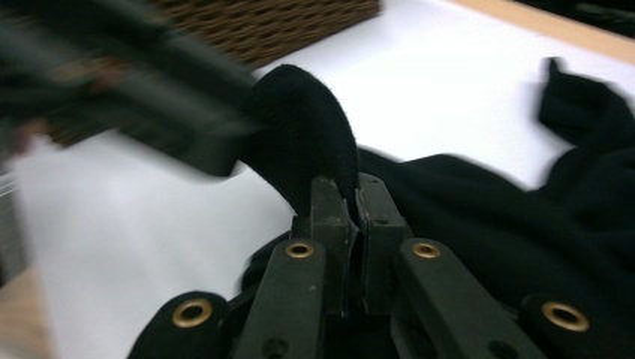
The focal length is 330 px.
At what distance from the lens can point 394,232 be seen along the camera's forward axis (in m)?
0.077

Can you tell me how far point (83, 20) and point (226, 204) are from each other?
148mm

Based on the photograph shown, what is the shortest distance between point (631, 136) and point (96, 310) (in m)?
0.362

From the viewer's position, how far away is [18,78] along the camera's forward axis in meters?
0.086

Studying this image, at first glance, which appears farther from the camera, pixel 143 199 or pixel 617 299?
pixel 143 199

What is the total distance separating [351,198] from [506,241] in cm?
12.0

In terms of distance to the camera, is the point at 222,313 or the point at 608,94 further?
the point at 608,94

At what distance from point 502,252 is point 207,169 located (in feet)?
0.506

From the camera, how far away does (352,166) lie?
4.53 inches

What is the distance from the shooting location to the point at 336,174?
0.363 ft

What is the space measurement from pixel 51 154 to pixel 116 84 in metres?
0.255

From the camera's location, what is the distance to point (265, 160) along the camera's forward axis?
0.421 ft

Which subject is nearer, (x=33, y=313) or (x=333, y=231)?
(x=333, y=231)

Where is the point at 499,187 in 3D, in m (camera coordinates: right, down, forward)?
(0.106, 0.005, 0.189)

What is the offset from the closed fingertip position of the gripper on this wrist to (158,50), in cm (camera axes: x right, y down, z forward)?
(-6.7, -5.4, 0.6)

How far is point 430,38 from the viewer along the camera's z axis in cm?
36.0

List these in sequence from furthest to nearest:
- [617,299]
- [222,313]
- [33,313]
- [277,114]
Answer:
[33,313], [617,299], [277,114], [222,313]

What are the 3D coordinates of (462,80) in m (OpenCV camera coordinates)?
(0.139, -0.095, 0.310)

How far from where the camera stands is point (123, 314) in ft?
0.627

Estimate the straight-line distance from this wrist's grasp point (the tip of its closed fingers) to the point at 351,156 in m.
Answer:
0.016

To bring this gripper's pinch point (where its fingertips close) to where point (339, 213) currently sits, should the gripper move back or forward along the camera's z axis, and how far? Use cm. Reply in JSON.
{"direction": "back", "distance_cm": 2.9}

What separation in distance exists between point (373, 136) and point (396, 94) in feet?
0.197

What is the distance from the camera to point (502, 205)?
180mm

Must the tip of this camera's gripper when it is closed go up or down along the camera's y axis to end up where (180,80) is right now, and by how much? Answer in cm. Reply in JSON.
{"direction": "up", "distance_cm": 4.2}

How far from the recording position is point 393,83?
12.33 inches

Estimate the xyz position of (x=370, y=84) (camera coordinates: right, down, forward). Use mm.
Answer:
(52, -91, 314)

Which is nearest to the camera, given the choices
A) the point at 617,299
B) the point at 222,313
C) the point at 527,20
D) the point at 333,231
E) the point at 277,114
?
the point at 222,313
